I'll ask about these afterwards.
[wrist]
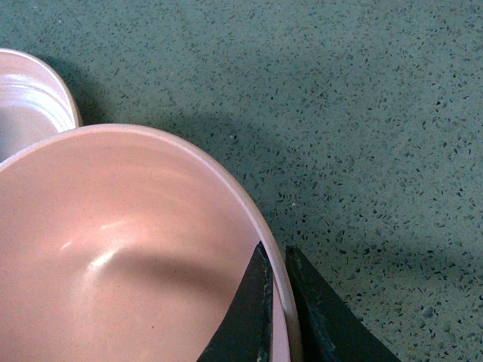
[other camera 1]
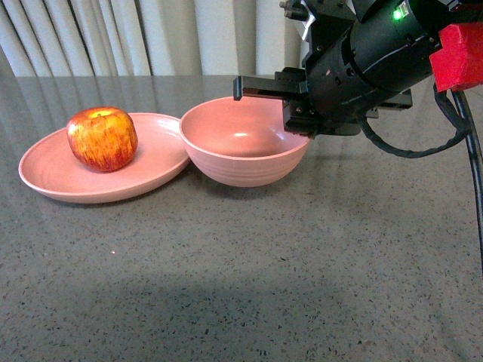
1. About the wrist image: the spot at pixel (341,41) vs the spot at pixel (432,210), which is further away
The spot at pixel (341,41).
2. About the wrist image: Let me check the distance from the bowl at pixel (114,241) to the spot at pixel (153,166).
About 0.050 metres.
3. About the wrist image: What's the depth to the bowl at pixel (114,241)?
About 0.136 metres.
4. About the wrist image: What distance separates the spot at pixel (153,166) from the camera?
About 0.108 metres.
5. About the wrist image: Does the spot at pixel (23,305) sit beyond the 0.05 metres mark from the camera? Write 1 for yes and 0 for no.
1
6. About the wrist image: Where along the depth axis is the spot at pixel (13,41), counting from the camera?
About 0.225 metres.
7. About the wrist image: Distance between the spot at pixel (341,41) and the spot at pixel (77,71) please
About 0.172 metres.
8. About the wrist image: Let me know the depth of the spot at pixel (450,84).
About 0.149 metres.
